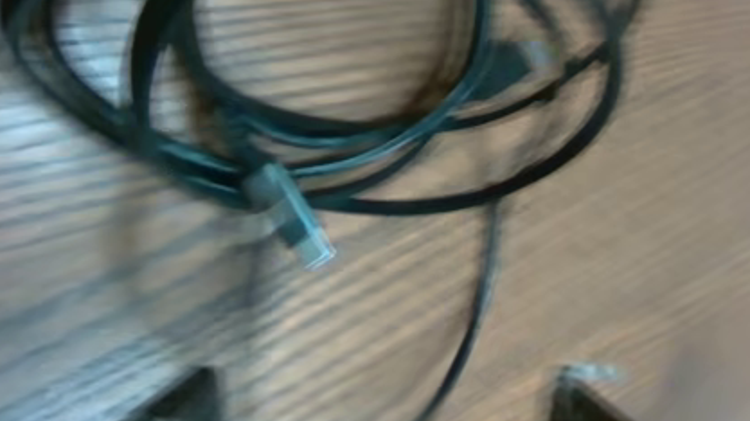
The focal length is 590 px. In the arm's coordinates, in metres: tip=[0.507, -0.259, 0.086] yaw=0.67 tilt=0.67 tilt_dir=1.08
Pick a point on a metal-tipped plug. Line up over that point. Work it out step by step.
Metal-tipped plug: pixel (272, 191)
Spot straight below the gripper: (198, 257)
Gap right in the picture ≈ 0.013 m
Gap up in the picture ≈ 0.023 m
Picture right, in the arm's axes = (cos(yaw), sin(yaw)) = (cos(0.67), sin(0.67)) = (0.784, 0.621)
Picture up, in the arm's axes = (-sin(yaw), cos(yaw)) = (-0.621, 0.784)
Move = gap right × picture right + gap up × picture up = 0.013 × (0.784, 0.621) + 0.023 × (-0.621, 0.784) = (-0.004, 0.026) m
Goal = tip + move = (0.507, -0.259) + (-0.004, 0.026) = (0.503, -0.233) m
Length of the move = √((-0.004)² + 0.026²) = 0.026 m
Lined up already (within 0.02 m)? 0.026 ≥ 0.02, so no
